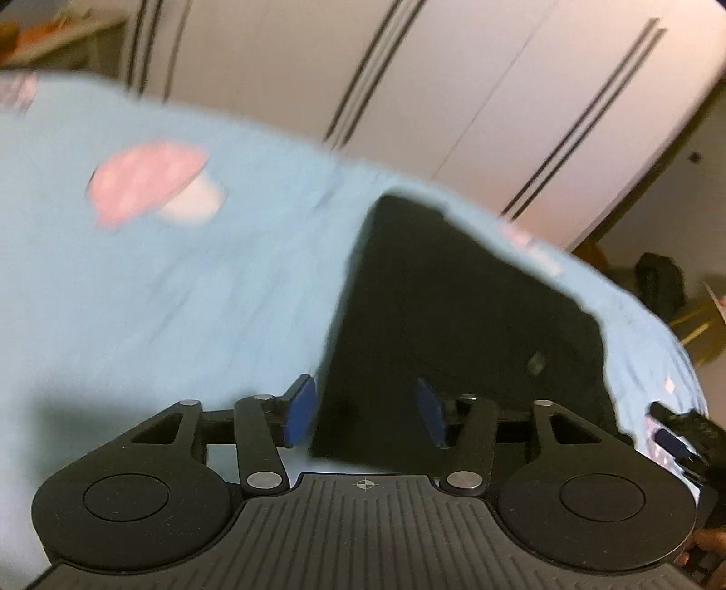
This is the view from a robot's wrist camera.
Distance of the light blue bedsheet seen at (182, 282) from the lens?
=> 0.224 meters
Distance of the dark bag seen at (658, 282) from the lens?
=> 1.416 meters
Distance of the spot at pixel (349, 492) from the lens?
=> 0.060 meters
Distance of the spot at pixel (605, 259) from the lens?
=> 2.132 meters
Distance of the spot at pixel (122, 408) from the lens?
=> 0.159 meters
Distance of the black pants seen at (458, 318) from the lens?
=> 0.278 meters
